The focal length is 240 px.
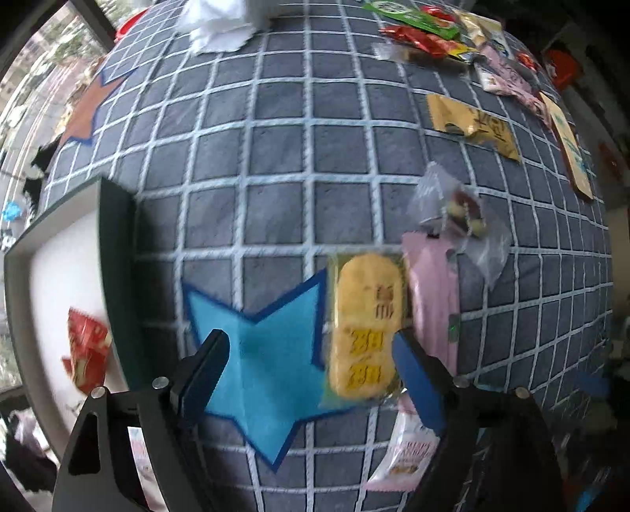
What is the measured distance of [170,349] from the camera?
138 millimetres

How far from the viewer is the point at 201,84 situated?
0.499ft

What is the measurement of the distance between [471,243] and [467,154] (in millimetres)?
83

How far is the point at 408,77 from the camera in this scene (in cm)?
15.6

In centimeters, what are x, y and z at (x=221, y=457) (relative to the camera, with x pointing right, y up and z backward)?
(-6.8, -14.5, -13.2)

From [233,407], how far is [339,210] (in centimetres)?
14.6

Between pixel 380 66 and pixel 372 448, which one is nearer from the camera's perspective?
pixel 372 448

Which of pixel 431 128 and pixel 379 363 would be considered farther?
pixel 431 128

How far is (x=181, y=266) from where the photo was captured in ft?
0.47

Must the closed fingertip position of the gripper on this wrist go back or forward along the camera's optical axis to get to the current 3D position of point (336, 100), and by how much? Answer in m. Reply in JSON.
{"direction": "forward", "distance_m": 0.022}

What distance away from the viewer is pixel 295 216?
0.15m

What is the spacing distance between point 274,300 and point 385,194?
97 mm

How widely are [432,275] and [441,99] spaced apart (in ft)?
0.51

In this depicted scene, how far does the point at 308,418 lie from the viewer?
0.14 metres

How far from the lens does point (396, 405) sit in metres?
0.14

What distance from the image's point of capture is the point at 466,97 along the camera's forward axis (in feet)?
0.52

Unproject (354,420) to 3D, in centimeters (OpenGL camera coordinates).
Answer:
(3.0, -10.3, -13.8)

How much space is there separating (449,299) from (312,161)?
12.5 centimetres

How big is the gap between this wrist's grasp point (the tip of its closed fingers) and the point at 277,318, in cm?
2.3

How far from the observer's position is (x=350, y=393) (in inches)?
5.02

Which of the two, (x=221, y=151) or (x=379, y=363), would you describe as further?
(x=221, y=151)

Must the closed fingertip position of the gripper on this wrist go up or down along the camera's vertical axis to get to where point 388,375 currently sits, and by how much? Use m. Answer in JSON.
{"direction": "down", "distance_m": 0.029}

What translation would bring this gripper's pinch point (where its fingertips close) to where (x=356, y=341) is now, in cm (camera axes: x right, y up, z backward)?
(2.6, -0.6, 0.2)

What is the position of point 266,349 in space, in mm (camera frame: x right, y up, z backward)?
(-27, -50, -140)
